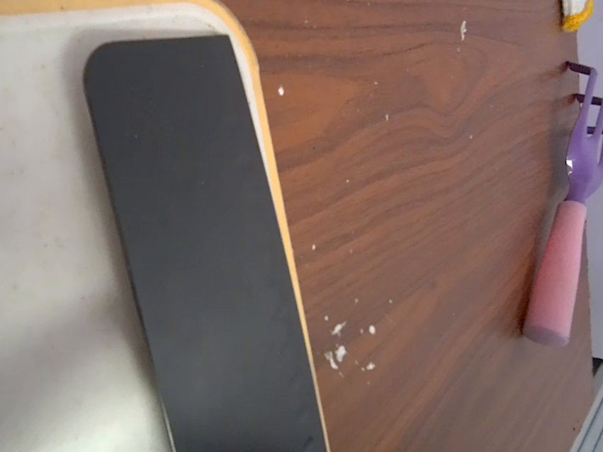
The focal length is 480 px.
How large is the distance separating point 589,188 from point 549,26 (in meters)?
0.117

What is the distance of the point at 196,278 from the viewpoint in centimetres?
13.8

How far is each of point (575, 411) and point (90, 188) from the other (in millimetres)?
475

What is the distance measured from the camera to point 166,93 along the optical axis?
0.415 feet

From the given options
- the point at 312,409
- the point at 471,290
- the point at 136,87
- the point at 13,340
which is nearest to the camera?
the point at 13,340

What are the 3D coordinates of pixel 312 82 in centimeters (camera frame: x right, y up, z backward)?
(0.3, 5.1, -18.2)

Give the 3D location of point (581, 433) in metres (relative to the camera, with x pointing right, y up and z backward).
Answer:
(0.232, -0.166, -0.484)

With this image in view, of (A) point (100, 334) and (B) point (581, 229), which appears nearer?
(A) point (100, 334)

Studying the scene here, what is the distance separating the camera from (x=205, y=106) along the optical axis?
138 millimetres

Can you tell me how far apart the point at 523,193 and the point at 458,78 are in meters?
0.115

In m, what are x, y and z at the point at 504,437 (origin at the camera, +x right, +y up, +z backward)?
(0.122, -0.125, -0.346)

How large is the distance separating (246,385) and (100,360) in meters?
0.054

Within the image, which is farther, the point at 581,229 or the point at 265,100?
the point at 581,229

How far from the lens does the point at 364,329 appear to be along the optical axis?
0.706 feet

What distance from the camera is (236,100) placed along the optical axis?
14.8 centimetres

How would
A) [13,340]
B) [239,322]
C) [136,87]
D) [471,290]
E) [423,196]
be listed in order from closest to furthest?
[13,340]
[136,87]
[239,322]
[423,196]
[471,290]

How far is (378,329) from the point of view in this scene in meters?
0.224

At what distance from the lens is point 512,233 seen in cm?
34.9

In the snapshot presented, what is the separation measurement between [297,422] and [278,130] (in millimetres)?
97

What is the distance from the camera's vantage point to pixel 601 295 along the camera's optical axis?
1.796ft

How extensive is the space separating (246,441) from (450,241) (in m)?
0.165

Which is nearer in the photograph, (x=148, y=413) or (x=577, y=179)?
(x=148, y=413)

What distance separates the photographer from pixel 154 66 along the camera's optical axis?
0.403ft
